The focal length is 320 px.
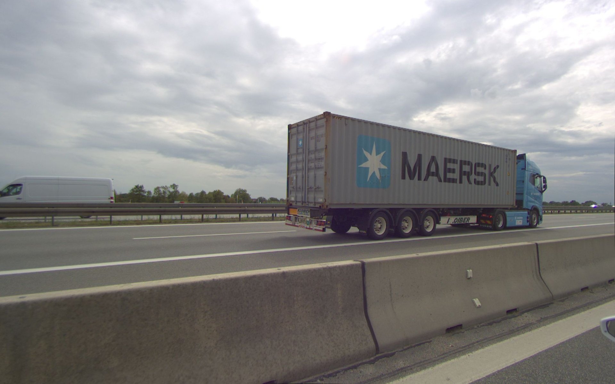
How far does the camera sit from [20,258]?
657cm

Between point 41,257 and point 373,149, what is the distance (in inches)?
374

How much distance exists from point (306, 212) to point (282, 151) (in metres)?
2.51

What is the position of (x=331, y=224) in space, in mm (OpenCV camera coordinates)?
(700, 937, 10064)

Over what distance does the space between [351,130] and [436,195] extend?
5.07 meters

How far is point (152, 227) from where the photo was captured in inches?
488

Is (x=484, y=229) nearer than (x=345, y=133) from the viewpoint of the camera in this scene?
No

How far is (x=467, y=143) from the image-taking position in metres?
14.0

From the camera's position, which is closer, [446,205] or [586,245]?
[586,245]

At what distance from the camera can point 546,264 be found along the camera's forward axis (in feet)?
16.8

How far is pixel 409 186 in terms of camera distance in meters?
12.0

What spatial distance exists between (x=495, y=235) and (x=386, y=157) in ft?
17.9

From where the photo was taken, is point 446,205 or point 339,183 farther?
point 446,205

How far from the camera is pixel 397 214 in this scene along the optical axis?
11645mm

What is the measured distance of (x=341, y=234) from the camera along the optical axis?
10217mm

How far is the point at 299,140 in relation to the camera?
924cm

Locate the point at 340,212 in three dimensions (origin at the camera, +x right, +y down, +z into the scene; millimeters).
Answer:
(998, 547, 10186)

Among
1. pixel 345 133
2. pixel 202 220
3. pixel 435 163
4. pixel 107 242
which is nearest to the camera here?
pixel 107 242

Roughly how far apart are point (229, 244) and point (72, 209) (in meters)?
8.62

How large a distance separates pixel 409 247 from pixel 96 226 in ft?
38.0

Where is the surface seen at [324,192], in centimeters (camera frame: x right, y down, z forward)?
(46, -6, 978)

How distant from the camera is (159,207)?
581 inches

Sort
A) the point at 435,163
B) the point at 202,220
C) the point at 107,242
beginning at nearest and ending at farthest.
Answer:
the point at 107,242, the point at 435,163, the point at 202,220
